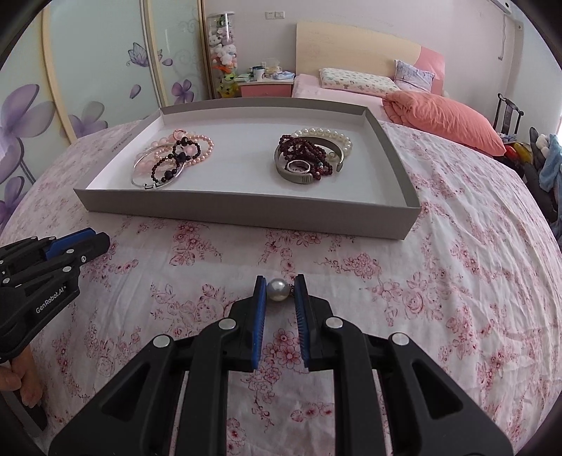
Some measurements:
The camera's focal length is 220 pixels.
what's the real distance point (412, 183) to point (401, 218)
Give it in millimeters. 33 millimeters.
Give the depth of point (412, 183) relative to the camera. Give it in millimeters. 138 millimeters.
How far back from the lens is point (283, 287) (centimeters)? 11.8 centimeters.
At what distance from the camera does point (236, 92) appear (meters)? 1.668 meters.
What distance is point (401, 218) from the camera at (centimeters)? 12.8 centimeters.
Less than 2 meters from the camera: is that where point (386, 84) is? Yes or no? Yes.
